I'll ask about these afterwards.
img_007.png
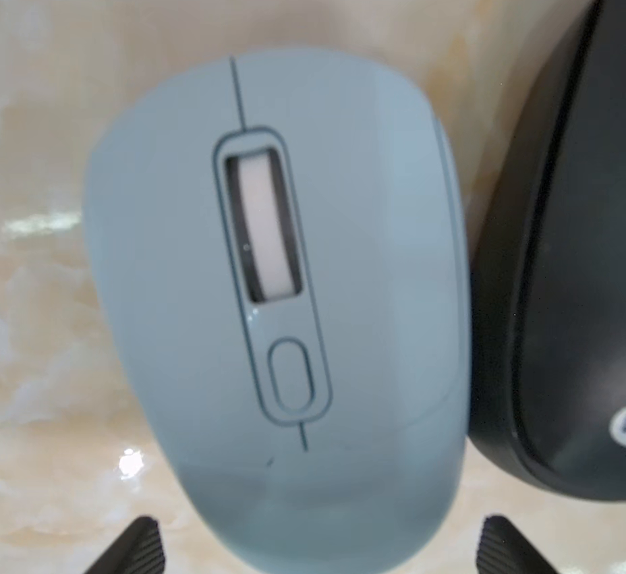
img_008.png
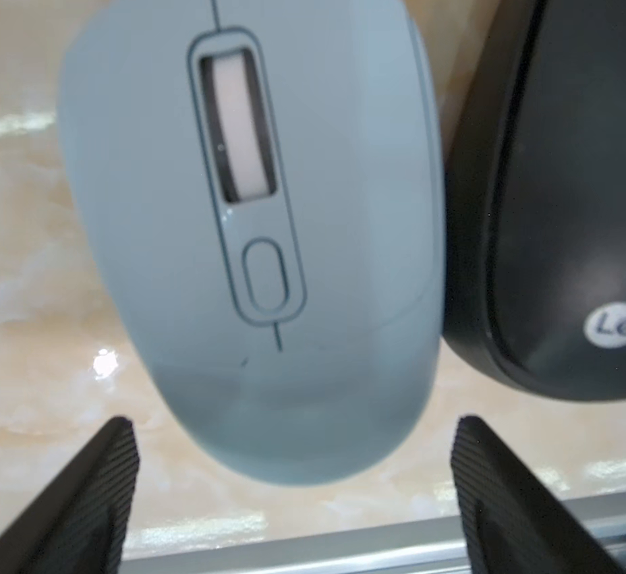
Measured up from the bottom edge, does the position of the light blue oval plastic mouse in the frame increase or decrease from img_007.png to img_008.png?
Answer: increase
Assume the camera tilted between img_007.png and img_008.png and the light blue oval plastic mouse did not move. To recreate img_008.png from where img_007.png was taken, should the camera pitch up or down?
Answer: down
